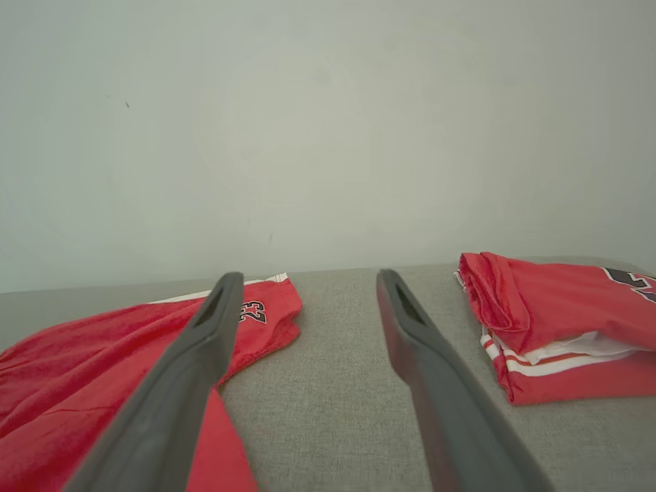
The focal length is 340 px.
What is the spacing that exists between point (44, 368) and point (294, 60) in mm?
473

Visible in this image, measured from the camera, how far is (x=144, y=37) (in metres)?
0.500

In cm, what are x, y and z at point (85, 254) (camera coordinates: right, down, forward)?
(-47.8, 1.6, 64.5)

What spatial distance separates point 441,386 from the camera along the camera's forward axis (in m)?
0.069

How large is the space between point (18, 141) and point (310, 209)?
526 mm

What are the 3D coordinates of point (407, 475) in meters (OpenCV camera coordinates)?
(0.048, 0.138, 0.192)

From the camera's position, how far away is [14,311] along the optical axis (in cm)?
43.9

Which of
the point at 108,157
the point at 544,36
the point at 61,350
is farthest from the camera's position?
the point at 108,157

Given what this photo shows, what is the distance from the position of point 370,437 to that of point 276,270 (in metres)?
0.433

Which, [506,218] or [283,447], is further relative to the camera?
[506,218]

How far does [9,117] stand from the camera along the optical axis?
0.560 metres

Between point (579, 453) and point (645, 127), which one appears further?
point (645, 127)

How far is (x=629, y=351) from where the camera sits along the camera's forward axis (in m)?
0.241

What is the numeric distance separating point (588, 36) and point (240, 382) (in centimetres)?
60.3

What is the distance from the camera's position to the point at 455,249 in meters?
0.577

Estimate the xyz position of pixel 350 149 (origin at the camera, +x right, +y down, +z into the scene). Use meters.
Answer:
(0.034, -0.149, 0.533)

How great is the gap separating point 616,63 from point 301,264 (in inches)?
21.41

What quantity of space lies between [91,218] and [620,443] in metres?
0.769

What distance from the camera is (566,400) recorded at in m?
0.227

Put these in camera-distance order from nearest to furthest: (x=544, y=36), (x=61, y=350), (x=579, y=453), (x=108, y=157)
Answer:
(x=579, y=453) < (x=61, y=350) < (x=544, y=36) < (x=108, y=157)

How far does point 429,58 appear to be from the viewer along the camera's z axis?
1.579ft

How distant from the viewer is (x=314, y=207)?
0.572 meters

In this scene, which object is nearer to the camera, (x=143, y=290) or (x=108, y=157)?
(x=143, y=290)
